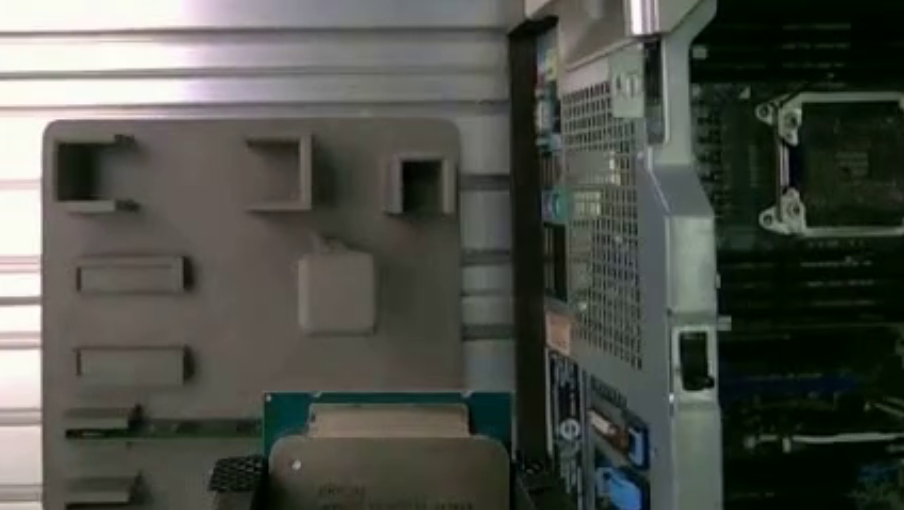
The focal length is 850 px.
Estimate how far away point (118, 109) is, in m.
0.450
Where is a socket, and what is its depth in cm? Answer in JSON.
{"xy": [851, 163], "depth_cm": 43.8}
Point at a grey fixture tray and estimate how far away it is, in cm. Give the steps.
Location: (192, 218)
Endpoints: (41, 324), (461, 319)
Size in the image = sqrt((461 - 41)^2 + (324 - 319)^2) = 420 px
Real size ≈ 21.9 cm
Distance from the camera = focal length * real size / size in the image = 850 * 21.9 / 420 = 44.3 cm
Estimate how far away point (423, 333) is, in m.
0.445
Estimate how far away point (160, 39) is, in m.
0.452
